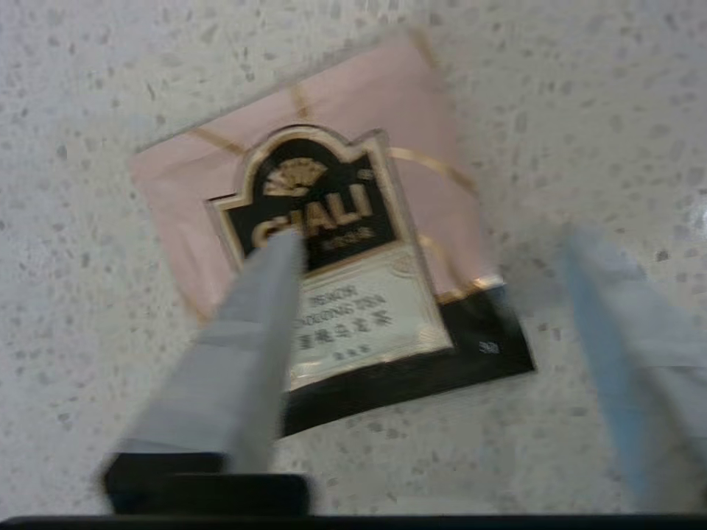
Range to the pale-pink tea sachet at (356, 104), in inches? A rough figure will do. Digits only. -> 5
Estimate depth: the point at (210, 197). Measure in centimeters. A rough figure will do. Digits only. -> 13
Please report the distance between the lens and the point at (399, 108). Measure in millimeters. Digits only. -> 118
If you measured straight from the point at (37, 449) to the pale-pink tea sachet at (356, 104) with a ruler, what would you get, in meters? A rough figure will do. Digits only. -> 0.15
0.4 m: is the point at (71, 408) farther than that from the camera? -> No
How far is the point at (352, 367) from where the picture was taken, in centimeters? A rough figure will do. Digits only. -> 13
